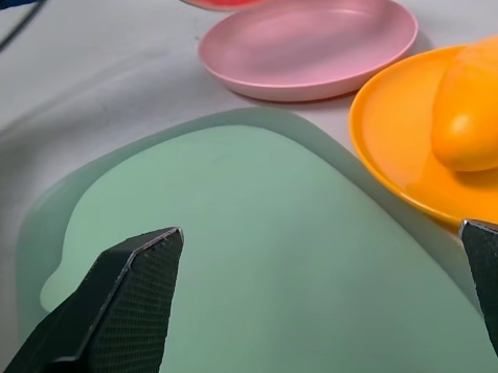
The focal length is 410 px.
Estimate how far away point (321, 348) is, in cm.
18.1
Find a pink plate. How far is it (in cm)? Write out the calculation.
Position in the image: (306, 46)
Opposite edges: (202, 60), (417, 33)
Apparent size = √((417 - 202)² + (60 - 33)²) = 217 px
Real size ≈ 18.4 cm
Depth = focal length × real size / apparent size = 410 × 18.4 / 217 = 34.8 cm
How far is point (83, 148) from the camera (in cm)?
32.0
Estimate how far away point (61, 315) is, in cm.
6.2
